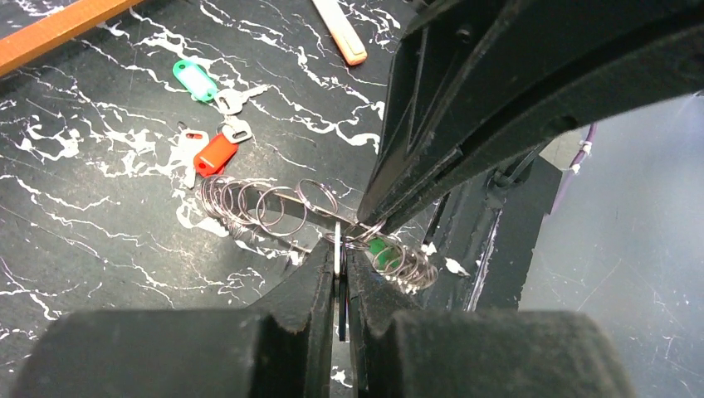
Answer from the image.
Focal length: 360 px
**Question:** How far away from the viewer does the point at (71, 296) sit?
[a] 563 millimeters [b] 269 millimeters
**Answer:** [b] 269 millimeters

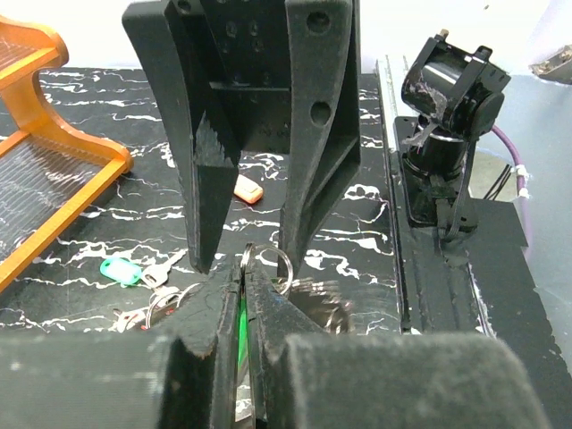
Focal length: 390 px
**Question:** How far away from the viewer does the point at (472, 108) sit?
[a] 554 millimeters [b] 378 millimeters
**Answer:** [b] 378 millimeters

